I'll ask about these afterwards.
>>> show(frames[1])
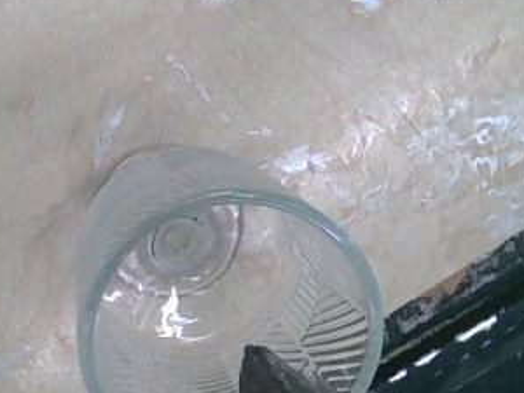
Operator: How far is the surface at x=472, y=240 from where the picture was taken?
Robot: 30.5 cm.
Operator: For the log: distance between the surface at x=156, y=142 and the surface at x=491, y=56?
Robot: 12.6 cm.
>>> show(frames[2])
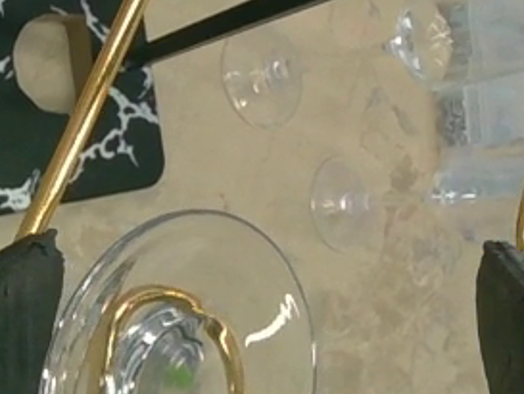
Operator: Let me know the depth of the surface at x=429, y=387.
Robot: 67.4 cm.
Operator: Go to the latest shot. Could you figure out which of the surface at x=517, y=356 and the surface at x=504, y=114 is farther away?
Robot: The surface at x=504, y=114.
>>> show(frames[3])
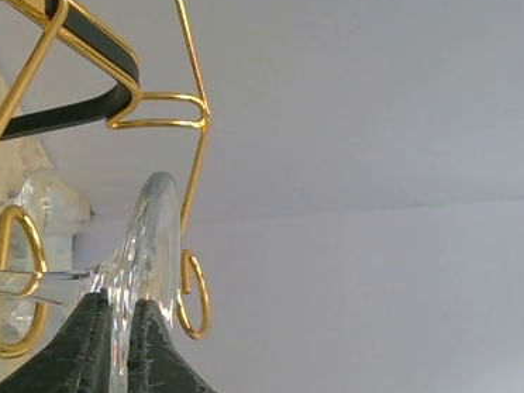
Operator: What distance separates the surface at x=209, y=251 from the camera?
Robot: 105.8 cm.
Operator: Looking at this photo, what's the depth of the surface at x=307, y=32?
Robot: 73.7 cm.
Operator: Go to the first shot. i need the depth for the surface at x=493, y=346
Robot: 32.0 cm.
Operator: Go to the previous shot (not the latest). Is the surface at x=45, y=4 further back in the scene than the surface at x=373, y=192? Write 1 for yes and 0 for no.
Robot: 0
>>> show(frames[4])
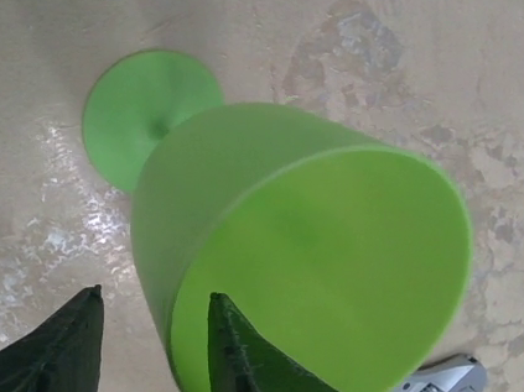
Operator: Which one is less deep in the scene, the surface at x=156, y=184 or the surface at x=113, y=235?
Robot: The surface at x=156, y=184.
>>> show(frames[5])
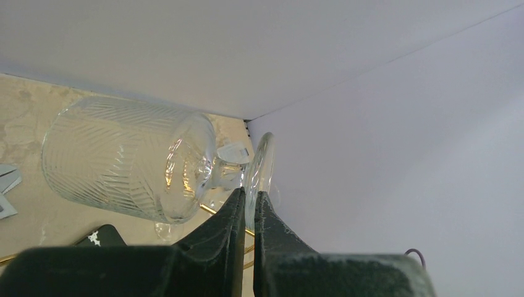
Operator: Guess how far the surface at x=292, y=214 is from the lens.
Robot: 98.0 cm.
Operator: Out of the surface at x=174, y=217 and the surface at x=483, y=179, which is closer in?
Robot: The surface at x=174, y=217.
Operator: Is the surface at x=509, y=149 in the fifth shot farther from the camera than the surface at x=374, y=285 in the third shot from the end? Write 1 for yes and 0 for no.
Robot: 0
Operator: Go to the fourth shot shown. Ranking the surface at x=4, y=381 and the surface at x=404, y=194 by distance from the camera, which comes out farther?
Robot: The surface at x=404, y=194.
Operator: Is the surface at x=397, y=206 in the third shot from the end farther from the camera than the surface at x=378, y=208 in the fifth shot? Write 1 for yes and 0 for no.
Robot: 1
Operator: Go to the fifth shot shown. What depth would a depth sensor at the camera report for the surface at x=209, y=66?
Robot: 53.5 cm.
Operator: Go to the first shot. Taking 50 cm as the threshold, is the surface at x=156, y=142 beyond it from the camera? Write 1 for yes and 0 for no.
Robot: 0
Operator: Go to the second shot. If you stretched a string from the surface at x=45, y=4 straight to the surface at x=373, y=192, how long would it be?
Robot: 31.0 cm.
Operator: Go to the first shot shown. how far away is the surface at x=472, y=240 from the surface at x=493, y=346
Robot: 4.8 cm.
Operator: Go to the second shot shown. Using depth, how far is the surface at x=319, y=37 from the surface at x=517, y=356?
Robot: 50.1 cm.
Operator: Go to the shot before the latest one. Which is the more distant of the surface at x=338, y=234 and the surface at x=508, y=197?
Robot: The surface at x=508, y=197.
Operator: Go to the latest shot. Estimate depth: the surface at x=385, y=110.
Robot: 85.3 cm.
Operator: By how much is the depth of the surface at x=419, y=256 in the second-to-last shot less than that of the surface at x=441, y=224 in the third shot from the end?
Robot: 92.8 cm.
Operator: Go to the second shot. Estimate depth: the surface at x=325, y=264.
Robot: 58.9 cm.
